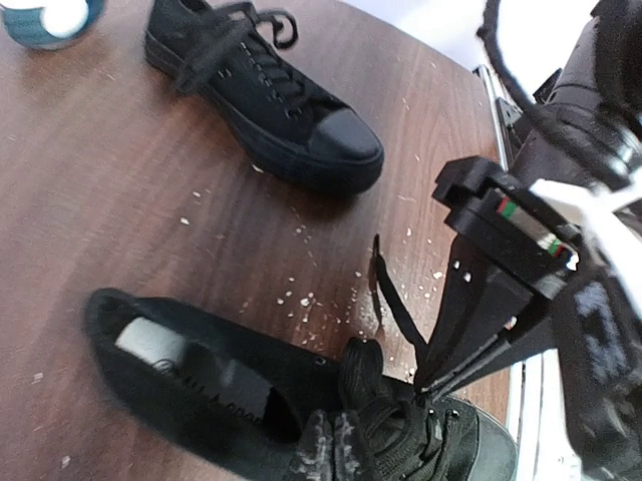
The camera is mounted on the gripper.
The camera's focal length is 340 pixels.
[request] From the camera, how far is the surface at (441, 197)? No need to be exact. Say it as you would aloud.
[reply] Thirteen centimetres
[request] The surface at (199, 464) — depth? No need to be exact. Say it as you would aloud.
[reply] Fourteen centimetres
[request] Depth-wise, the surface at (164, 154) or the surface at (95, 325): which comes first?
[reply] The surface at (95, 325)
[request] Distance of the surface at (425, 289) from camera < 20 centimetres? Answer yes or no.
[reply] No
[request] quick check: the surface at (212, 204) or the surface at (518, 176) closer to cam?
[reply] The surface at (518, 176)
